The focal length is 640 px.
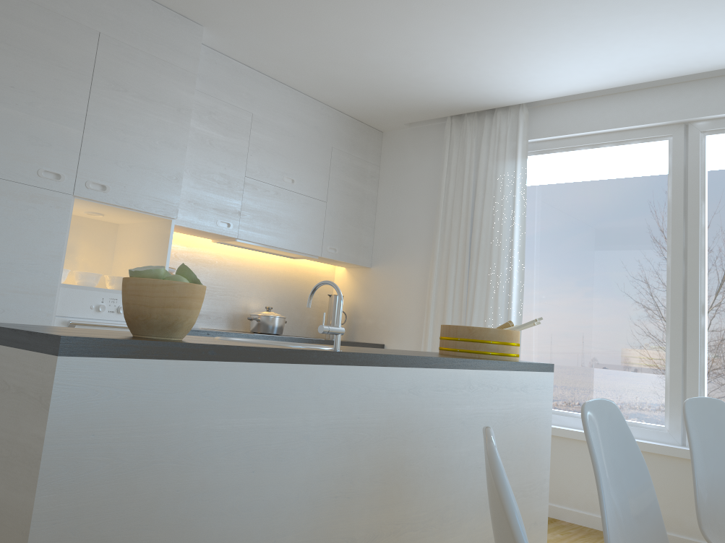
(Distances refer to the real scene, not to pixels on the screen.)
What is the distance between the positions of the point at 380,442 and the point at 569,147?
3014 mm

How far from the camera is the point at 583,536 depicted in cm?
371

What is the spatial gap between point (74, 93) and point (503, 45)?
231cm

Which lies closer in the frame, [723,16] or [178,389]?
[178,389]

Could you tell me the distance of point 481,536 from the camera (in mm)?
2550

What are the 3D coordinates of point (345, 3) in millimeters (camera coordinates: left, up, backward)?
(91, 1400, -3269)

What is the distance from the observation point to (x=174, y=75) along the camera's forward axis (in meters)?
3.52

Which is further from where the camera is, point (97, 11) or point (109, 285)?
point (109, 285)

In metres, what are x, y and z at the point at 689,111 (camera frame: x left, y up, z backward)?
(-1.98, 0.97, -3.81)

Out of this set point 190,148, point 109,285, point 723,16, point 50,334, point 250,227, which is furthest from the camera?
point 250,227

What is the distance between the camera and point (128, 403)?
4.51 feet

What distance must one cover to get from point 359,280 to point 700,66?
2858 mm

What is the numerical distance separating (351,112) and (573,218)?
1847 mm

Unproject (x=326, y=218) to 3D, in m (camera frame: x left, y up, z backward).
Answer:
(0.27, 0.40, -4.80)

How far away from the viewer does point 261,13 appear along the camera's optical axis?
136 inches

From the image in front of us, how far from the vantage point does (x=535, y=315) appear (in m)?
4.37

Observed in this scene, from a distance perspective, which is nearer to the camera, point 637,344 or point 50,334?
point 50,334

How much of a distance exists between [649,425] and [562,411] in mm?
526

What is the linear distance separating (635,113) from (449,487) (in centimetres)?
282

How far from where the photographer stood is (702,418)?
84.8 inches

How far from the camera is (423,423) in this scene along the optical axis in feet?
7.33

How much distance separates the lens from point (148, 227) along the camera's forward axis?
12.1 feet

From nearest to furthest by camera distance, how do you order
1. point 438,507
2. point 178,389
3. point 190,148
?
point 178,389
point 438,507
point 190,148
